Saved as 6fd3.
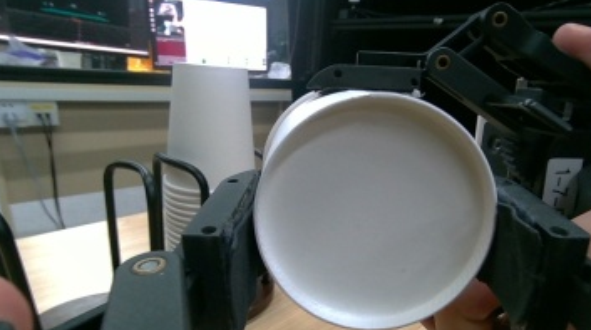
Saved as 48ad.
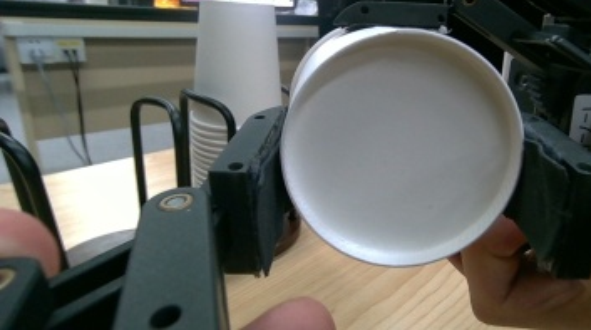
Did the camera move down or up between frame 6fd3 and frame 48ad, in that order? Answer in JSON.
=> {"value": "down"}
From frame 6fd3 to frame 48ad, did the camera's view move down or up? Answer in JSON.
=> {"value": "down"}
